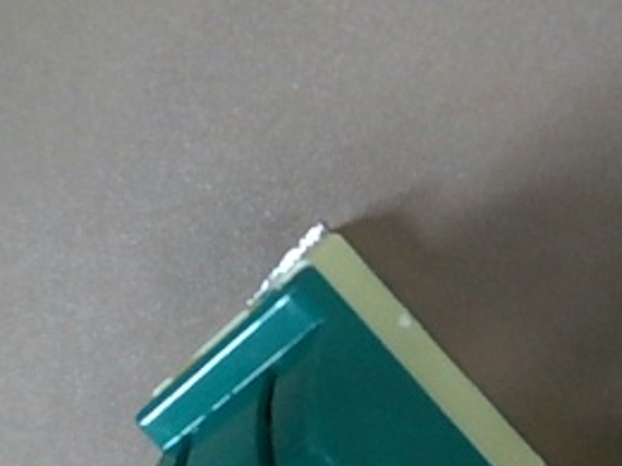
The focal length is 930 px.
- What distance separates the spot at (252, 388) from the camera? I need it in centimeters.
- 14.8 cm
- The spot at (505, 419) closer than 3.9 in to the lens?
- nope
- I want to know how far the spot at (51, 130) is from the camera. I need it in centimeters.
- 18.0 cm
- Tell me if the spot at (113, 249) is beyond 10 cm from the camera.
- yep
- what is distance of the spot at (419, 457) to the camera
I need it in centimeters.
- 14.0 cm
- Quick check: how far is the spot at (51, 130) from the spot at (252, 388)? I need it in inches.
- 2.6 in
